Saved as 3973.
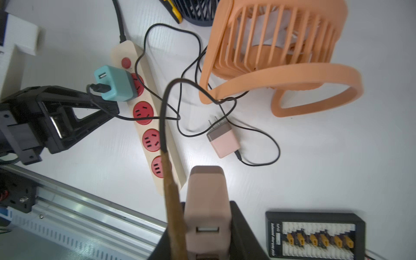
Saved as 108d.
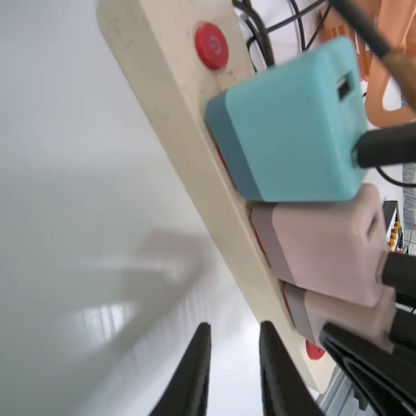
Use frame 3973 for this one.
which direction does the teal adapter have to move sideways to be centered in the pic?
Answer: Right
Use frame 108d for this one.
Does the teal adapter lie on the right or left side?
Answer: Right
